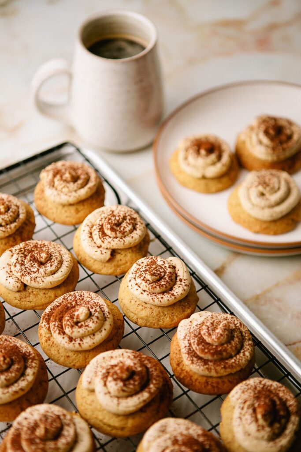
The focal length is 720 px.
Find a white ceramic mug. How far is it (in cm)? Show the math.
Position in the image: (109, 85)
Opposite edges: (104, 148), (116, 11)
Span in pixels = √((116 - 104)² + (148 - 11)²) = 138 px
Physical span ≈ 11.4 cm
Depth = focal length · physical span / span in pixels = 720 · 11.4 / 138 = 59.5 cm
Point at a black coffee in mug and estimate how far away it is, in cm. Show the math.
Position in the image: (116, 48)
Opposite edges: (88, 48), (145, 47)
Span in pixels = √((145 - 88)² + (48 - 47)²) = 57 px
Physical span ≈ 4.8 cm
Depth = focal length · physical span / span in pixels = 720 · 4.8 / 57 = 60.6 cm
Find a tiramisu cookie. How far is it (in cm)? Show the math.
Position in the image: (124, 392)
Opposite edges: (76, 399), (171, 385)
Span in pixels = √((171 - 76)² + (399 - 385)²) = 96 px
Physical span ≈ 5.8 cm
Depth = focal length · physical span / span in pixels = 720 · 5.8 / 96 = 43.5 cm
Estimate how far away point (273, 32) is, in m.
0.742
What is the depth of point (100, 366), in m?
0.443
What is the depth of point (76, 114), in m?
0.618
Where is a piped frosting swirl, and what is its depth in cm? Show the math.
Position in the image: (123, 380)
Opposite edges: (82, 377), (162, 383)
Span in pixels = √((162 - 82)² + (383 - 377)²) = 80 px
Physical span ≈ 4.8 cm
Depth = focal length · physical span / span in pixels = 720 · 4.8 / 80 = 43.2 cm
